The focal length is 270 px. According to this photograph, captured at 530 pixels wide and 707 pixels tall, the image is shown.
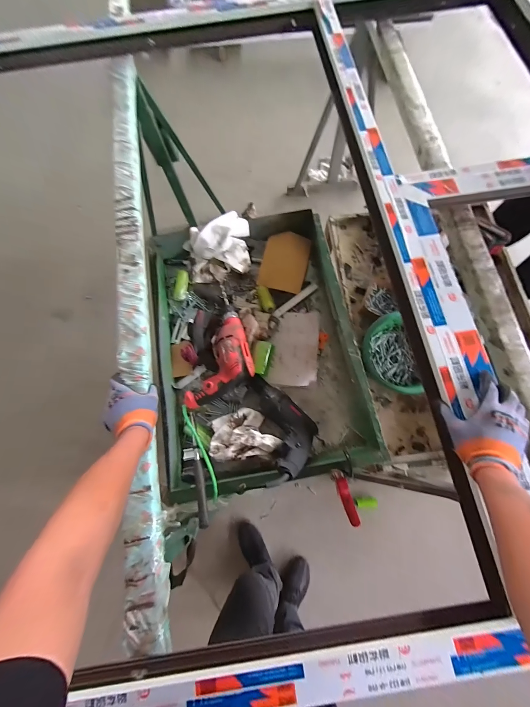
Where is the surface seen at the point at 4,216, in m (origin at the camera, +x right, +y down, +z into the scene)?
(-1.203, -0.633, 1.248)

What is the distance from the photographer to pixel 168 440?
0.613 meters

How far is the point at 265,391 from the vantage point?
0.683 meters

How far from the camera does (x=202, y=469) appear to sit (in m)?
0.589

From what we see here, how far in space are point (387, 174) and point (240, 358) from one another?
56.0 cm

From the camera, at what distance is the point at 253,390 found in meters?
0.739

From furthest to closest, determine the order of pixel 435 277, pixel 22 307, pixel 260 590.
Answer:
pixel 22 307 > pixel 260 590 > pixel 435 277

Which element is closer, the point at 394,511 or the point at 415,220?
the point at 415,220

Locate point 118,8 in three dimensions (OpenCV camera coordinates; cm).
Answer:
(-53.7, -126.4, 99.3)

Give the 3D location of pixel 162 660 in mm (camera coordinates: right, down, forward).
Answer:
(-170, 509, 449)

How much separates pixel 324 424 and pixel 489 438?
1.120 feet

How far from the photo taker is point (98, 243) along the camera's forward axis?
180.3 centimetres

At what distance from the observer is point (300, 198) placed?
1722mm

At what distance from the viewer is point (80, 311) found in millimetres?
1747

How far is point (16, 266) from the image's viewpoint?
1268 millimetres

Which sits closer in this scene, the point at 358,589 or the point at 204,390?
the point at 204,390

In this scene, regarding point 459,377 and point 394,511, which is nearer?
point 459,377

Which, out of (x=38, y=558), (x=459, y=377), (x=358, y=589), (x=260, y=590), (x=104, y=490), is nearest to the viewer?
(x=38, y=558)

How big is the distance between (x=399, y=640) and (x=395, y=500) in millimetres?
910

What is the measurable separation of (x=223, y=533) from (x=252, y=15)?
196.6 centimetres

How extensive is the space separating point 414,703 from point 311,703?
132.4cm

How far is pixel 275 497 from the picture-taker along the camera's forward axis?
1.254 metres

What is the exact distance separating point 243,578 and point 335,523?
599 millimetres
